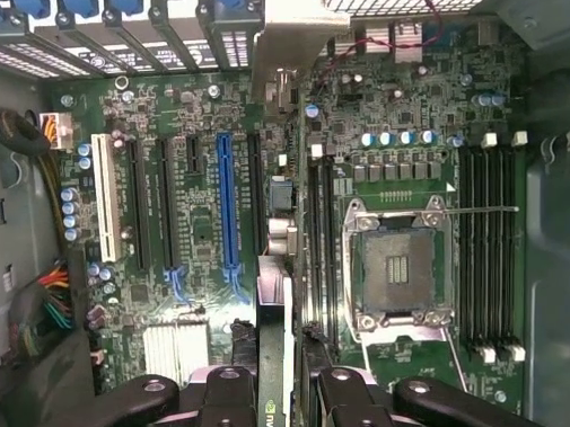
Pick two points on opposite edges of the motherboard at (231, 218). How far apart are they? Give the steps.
Actual span ≈ 31.7 cm
Edge pixels: (64, 218), (524, 218)
Apparent span = 524 - 64 = 460 px
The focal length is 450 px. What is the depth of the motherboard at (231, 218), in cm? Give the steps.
Depth = focal length × actual span / apparent span = 450 × 31.7 / 460 = 31.0 cm
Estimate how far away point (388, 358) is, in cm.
31.6
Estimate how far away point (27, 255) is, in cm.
27.3
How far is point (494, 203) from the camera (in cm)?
30.2
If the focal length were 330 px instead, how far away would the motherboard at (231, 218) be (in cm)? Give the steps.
Depth = focal length × actual span / apparent span = 330 × 31.7 / 460 = 22.7 cm
